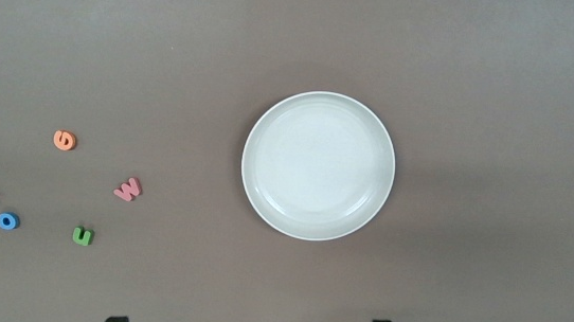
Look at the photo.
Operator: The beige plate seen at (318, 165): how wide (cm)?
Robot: 19.8 cm.
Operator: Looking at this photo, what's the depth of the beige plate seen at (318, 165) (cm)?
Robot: 54.8 cm.
